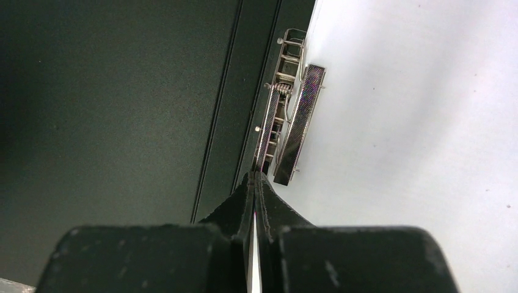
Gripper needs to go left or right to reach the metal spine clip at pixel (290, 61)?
right
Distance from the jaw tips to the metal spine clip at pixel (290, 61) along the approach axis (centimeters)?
4.4 cm
